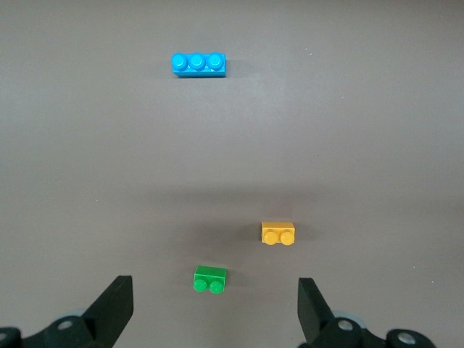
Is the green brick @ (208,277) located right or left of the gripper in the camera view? Left.
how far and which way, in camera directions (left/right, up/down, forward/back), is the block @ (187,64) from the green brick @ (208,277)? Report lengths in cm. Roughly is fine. Left: 3 centimetres / up: 40 centimetres / back: 7 centimetres.
